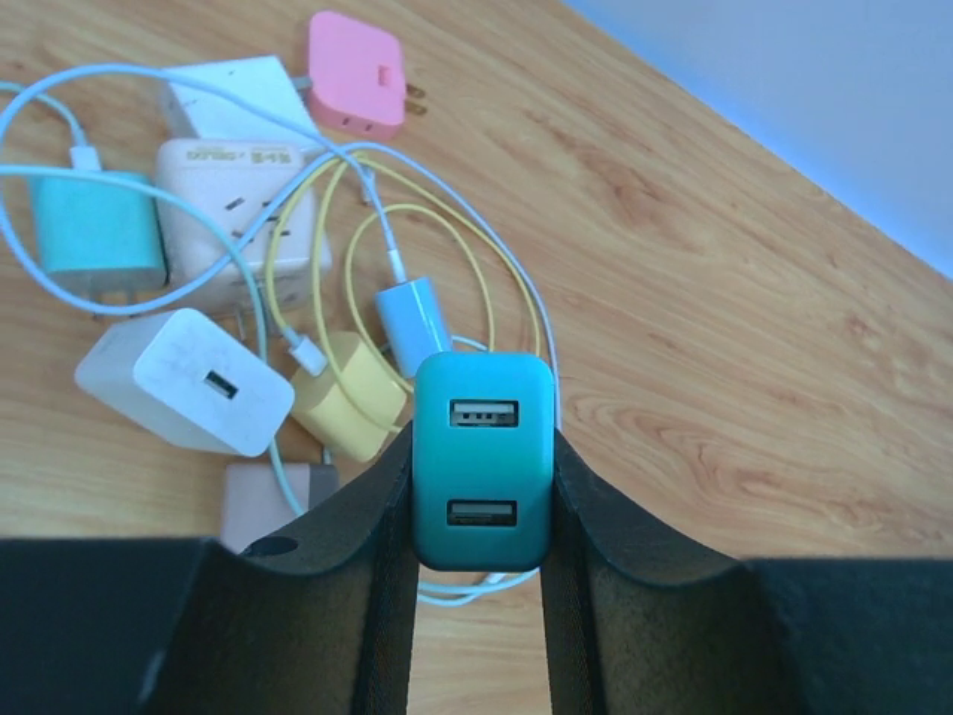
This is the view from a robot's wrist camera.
Query: wondering how long the teal two-port plug is
[m]
Result: 0.039 metres
Query: I need to know which is nearer the camera, the white cube or the teal two-port plug.
Result: the teal two-port plug
Query: Find the distance between the beige adapter and the camera. [m]
Result: 0.224 metres
Query: How far away does the pink charger sit from the point where this was shot (m)?
Result: 0.317 metres
Query: Give your best guess for how wide the teal two-port plug is. [m]
Result: 0.025 metres
Query: Compute the norm of the vector from the teal two-port plug at pixel (x=480, y=446) to the pink charger at pixel (x=356, y=90). [m]
Result: 0.279 metres
